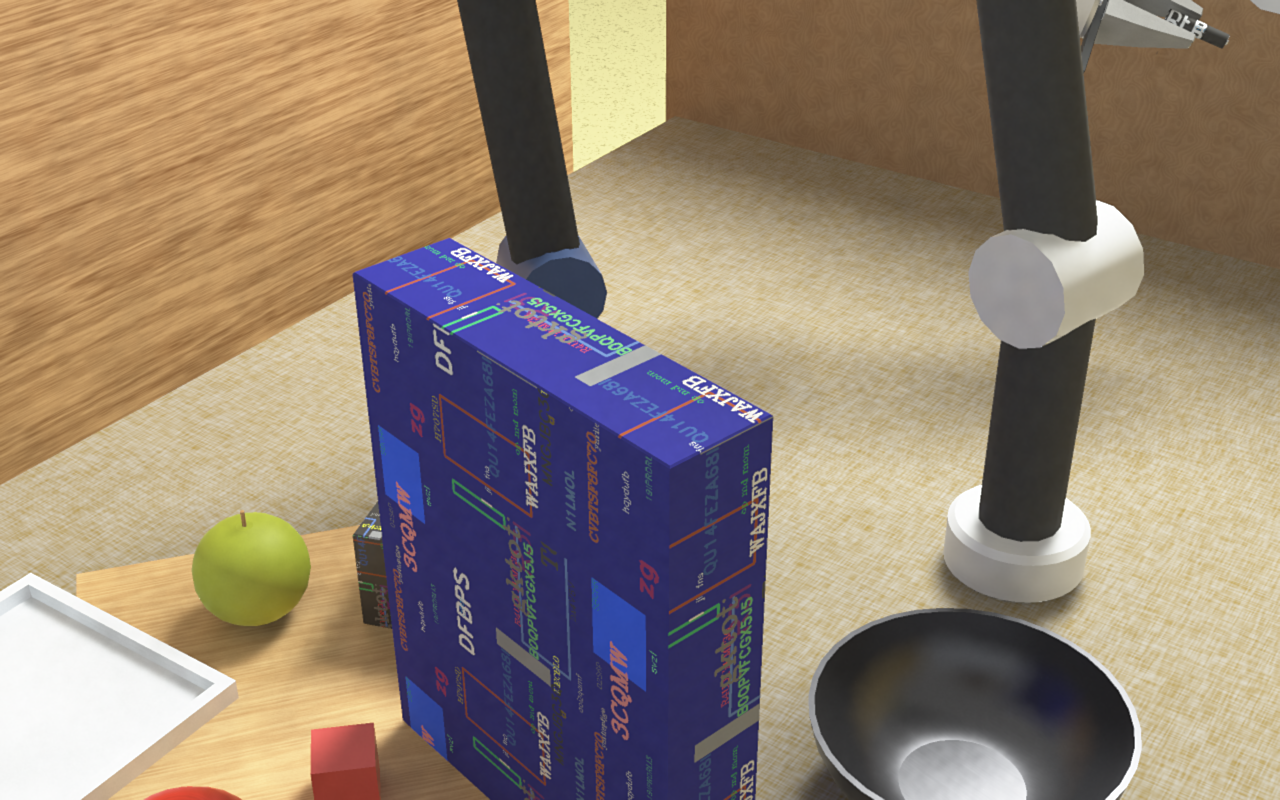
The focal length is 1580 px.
Pick the farther one: the cube at column 345, row 763 or the battery at column 1198, row 29. the battery
Pick the farther one: the box at column 562, row 539 or the point at column 1083, row 461. the point at column 1083, row 461
Pick the farther one: the point at column 1029, row 323 or the point at column 1217, row 506. the point at column 1217, row 506
Pick the farther one: the point at column 170, row 725 or the point at column 954, row 420. the point at column 954, row 420
Pick the farther one: the point at column 831, row 445 or the point at column 951, row 753. the point at column 831, row 445
Measure how far the point at column 831, row 445 and the point at column 170, row 725 are from each other. 47.3 centimetres
